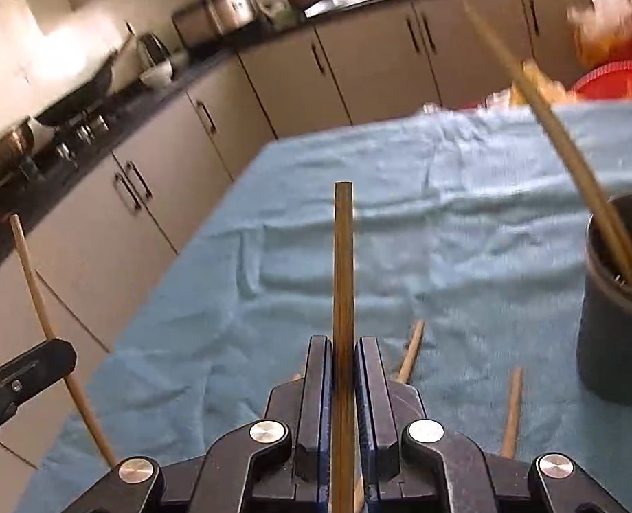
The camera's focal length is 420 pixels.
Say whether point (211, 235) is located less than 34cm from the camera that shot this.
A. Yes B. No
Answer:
B
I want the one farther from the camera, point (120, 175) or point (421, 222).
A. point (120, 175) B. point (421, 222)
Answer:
A
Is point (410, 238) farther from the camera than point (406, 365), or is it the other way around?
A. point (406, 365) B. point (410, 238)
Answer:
B
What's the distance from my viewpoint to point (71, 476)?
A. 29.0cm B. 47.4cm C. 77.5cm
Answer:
A
